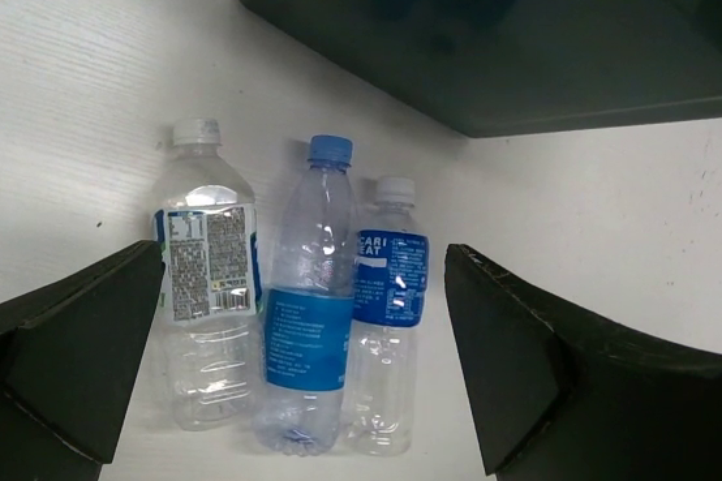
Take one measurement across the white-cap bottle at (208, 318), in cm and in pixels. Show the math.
Actual size: about 19.4 cm
Edge pixels: (202, 118), (212, 427)
Size in the image = sqrt((212 - 202)^2 + (427 - 118)^2) = 309 px
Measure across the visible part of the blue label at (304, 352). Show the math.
Actual size: about 6.4 cm
Edge pixels: (301, 390), (311, 295)
Size in the image = sqrt((311 - 301)^2 + (390 - 295)^2) = 96 px
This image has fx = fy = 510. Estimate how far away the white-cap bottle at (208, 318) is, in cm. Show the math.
Depth = focal length * actual size / size in the image = 510 * 19.4 / 309 = 32.0 cm
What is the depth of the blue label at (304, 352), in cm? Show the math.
Depth = focal length * actual size / size in the image = 510 * 6.4 / 96 = 34.0 cm
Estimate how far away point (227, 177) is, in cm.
32.9
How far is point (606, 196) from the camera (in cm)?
58.0
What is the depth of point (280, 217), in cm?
40.5
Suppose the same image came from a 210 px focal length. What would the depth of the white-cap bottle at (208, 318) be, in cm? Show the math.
Depth = focal length * actual size / size in the image = 210 * 19.4 / 309 = 13.2 cm
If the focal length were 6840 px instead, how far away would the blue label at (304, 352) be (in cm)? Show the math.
Depth = focal length * actual size / size in the image = 6840 * 6.4 / 96 = 456.0 cm
